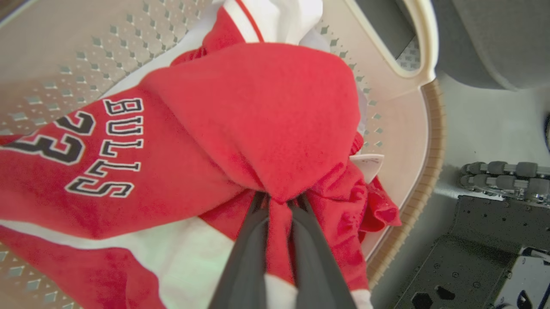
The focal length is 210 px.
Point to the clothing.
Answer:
(258, 107)

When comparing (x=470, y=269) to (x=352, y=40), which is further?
(x=470, y=269)

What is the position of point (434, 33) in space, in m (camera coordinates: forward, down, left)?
(0.117, -0.077, -0.093)

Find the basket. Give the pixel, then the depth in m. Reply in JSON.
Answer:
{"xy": [431, 141], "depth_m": 0.147}

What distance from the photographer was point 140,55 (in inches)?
6.34

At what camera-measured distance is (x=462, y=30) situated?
314mm

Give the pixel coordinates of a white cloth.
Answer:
(279, 12)

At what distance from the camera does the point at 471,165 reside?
41.4 centimetres

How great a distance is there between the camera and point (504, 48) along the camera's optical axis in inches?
11.81

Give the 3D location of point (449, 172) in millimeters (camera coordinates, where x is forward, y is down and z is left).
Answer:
(418, 17, -356)

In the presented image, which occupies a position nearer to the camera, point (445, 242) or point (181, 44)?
point (181, 44)

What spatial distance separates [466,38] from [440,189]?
0.271 m

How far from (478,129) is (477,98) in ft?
0.223

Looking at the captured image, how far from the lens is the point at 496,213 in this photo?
1.126ft

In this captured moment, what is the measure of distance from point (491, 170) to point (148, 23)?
1.806 feet

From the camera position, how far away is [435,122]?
144 millimetres

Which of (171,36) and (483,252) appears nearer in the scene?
(171,36)

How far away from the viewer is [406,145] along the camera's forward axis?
16.4cm

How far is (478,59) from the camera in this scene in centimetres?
33.1

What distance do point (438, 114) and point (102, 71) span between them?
0.787ft
